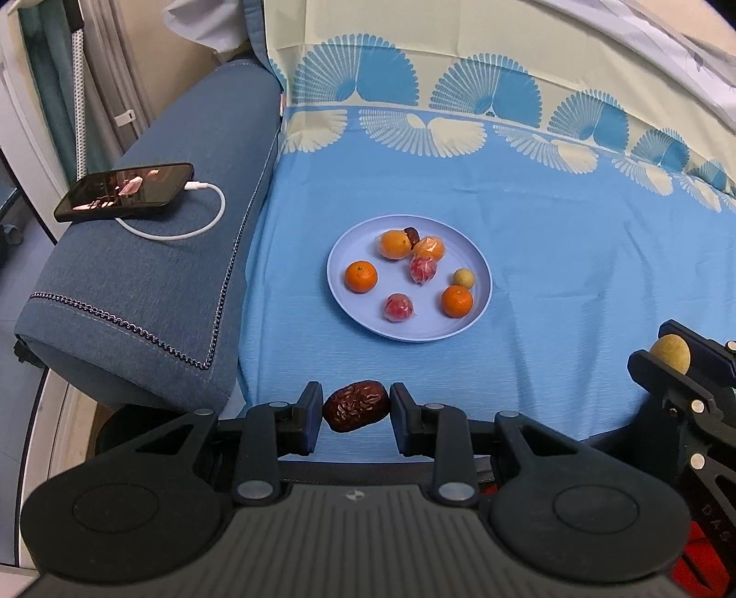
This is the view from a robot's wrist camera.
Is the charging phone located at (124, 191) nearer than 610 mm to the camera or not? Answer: Yes.
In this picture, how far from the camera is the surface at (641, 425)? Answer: Roughly 298 mm.
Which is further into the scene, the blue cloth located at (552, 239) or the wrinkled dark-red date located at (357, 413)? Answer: The blue cloth.
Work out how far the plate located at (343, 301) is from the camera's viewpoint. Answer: Roughly 385 mm.
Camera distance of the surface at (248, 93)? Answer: Roughly 491 mm.
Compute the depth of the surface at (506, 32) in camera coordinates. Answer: Roughly 497 mm.
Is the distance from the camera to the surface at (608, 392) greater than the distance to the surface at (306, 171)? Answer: No.
